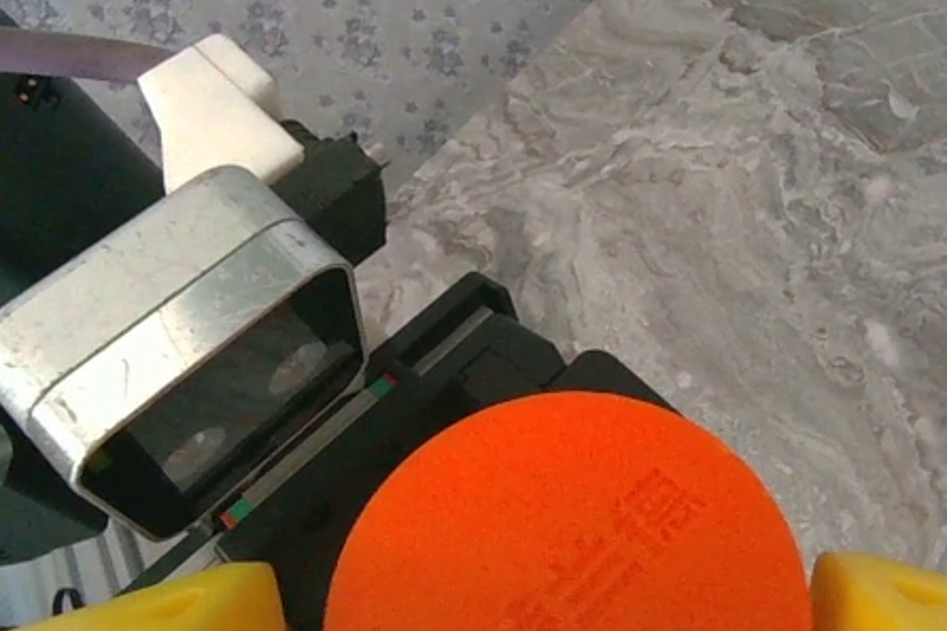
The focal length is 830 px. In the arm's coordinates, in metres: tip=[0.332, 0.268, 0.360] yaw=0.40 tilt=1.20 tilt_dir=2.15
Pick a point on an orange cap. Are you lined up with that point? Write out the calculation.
Orange cap: at (567, 606)
Where the gripper would land, going straight down: (545, 597)
Gap right in the image ≈ 0.008 m
Gap up in the image ≈ -0.005 m
Image right, in the arm's axes = (cos(yaw), sin(yaw)) = (cos(0.40), sin(0.40)) = (0.921, 0.389)
Image up, in the arm's axes = (-sin(yaw), cos(yaw)) = (-0.389, 0.921)
Move = gap right × image right + gap up × image up = 0.008 × (0.921, 0.389) + (-0.005) × (-0.389, 0.921) = (0.009, -0.001) m
New position = tip + move = (0.332, 0.268) + (0.009, -0.001) = (0.341, 0.267) m
Distance to move = √(0.009² + (-0.001)²) = 0.009 m
Lined up (within 0.02 m)? 0.009 < 0.02, so yes
